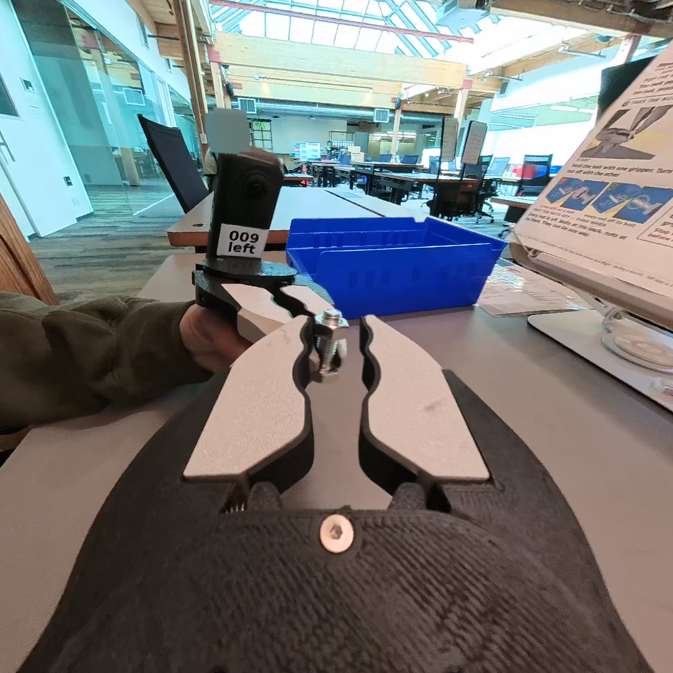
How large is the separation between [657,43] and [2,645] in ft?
28.143

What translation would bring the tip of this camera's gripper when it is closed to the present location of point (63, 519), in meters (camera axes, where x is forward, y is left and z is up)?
(0.030, 0.169, -0.121)

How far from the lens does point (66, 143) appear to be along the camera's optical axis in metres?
3.952

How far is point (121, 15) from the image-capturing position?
4304 mm

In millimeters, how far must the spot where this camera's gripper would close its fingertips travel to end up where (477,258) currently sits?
343

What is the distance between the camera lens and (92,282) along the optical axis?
2.269 metres

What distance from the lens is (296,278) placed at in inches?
9.31

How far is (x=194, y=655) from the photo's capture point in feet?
0.124

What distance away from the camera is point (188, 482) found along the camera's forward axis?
0.203 feet

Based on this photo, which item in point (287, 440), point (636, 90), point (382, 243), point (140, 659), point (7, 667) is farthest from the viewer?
point (382, 243)

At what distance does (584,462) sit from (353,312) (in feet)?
0.924

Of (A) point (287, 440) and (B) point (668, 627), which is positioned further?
(B) point (668, 627)

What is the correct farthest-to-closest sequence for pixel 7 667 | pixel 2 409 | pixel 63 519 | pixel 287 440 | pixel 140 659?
pixel 2 409 → pixel 63 519 → pixel 7 667 → pixel 287 440 → pixel 140 659

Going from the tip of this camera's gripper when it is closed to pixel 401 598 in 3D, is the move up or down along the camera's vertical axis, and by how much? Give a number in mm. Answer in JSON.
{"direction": "down", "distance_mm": 48}

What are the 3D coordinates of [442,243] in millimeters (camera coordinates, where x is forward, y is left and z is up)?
(532, -199, 175)

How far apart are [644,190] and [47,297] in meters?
1.097

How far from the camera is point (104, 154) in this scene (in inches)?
168.04

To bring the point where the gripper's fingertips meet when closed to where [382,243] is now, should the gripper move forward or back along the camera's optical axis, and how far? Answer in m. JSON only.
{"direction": "forward", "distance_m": 0.417}

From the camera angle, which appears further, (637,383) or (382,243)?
(382,243)

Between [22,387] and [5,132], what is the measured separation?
191.49 inches

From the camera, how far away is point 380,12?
192.98 inches

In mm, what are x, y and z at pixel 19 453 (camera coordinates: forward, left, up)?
(212, 238, -88)

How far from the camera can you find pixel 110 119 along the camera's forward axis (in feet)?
13.996

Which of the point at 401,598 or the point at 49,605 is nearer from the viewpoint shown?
the point at 401,598

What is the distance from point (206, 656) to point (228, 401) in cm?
5.1

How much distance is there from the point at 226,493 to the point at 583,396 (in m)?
0.358

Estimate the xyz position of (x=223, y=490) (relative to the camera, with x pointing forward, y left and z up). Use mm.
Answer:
(60, 24, -33)
